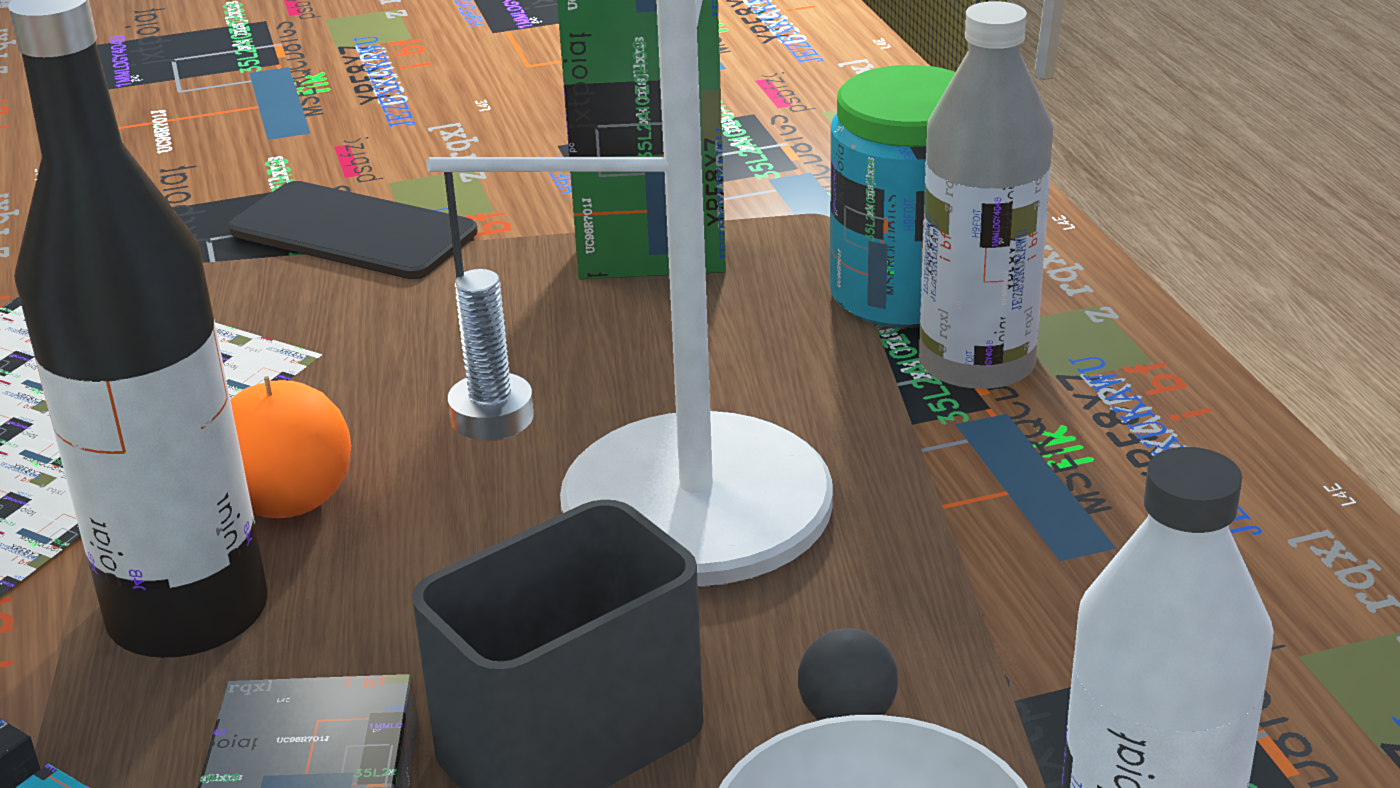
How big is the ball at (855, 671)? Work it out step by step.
Physical size ≈ 4.1 cm
Edge pixels: (798, 677), (896, 668)
Apparent size = sqrt((896 - 798)^2 + (677 - 668)^2) = 98 px
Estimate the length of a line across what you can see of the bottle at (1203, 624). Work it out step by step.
Physical size ≈ 6.4 cm
Edge pixels: (1078, 612), (1272, 631)
Apparent size = sqrt((1272 - 1078)^2 + (631 - 612)^2) = 195 px
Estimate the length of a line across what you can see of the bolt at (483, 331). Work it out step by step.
Physical size ≈ 7.8 cm
Edge pixels: (477, 269), (494, 440)
Apparent size = sqrt((494 - 477)^2 + (440 - 269)^2) = 172 px
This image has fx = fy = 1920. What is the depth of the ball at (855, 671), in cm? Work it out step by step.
Depth = focal length * physical size / apparent size = 1920 * 4.1 / 98 = 80.3 cm
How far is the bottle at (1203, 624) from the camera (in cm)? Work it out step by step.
Depth = focal length * physical size / apparent size = 1920 * 6.4 / 195 = 63.0 cm
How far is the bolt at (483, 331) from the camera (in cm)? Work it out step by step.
Depth = focal length * physical size / apparent size = 1920 * 7.8 / 172 = 87.1 cm
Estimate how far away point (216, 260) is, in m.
1.197
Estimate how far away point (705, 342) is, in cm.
90.4
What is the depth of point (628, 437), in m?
0.989
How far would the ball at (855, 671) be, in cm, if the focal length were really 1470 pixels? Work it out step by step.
Depth = focal length * physical size / apparent size = 1470 * 4.1 / 98 = 61.5 cm
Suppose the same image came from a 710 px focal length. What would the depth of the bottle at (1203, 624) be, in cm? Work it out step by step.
Depth = focal length * physical size / apparent size = 710 * 6.4 / 195 = 23.3 cm
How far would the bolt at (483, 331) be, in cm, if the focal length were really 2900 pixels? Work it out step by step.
Depth = focal length * physical size / apparent size = 2900 * 7.8 / 172 = 131.5 cm
